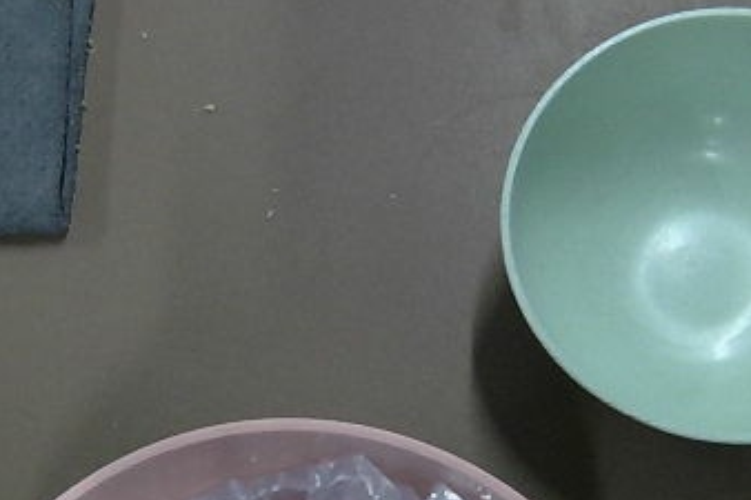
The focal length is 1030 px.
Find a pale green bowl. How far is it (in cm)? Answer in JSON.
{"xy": [738, 216], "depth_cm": 35.6}
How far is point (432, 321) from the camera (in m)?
0.368
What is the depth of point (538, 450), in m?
0.355
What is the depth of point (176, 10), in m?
0.406
